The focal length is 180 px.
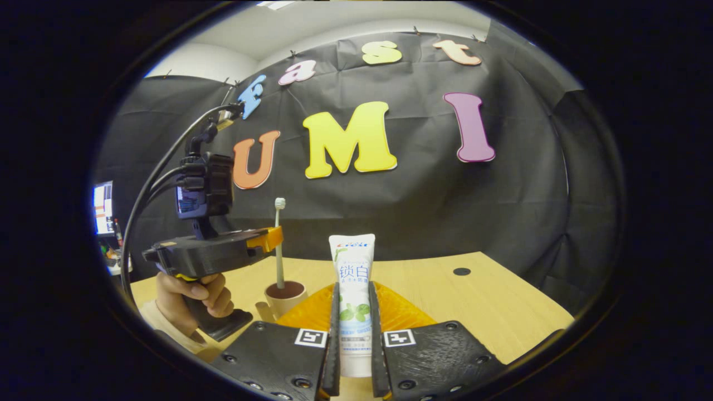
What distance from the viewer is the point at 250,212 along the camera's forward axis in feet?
2.46

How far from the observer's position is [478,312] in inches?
9.33

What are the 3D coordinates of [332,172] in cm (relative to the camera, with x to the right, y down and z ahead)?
(-9.9, -13.7, 66.7)

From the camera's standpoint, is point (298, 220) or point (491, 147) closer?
point (491, 147)

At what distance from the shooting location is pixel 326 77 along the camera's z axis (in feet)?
2.24

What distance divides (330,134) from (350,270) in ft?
2.17

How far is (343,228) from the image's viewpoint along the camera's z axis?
652mm

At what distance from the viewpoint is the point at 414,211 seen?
0.59 meters

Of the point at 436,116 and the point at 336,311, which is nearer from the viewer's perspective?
the point at 336,311

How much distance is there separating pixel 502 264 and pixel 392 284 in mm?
459

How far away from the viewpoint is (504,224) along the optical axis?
480mm

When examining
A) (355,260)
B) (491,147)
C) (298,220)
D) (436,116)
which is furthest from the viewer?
(298,220)

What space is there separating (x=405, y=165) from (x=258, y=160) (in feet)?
2.25

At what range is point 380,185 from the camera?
620mm

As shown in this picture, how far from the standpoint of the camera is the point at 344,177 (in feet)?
2.15

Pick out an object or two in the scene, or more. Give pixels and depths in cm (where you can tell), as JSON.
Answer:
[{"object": "cup", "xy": [285, 296]}, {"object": "desktop", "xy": [473, 312], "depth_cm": 24.6}, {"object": "toothpaste", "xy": [352, 294], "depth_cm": 11.4}]

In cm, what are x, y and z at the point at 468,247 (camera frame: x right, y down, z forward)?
(40.7, 18.1, 55.4)

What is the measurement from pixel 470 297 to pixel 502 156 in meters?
0.52
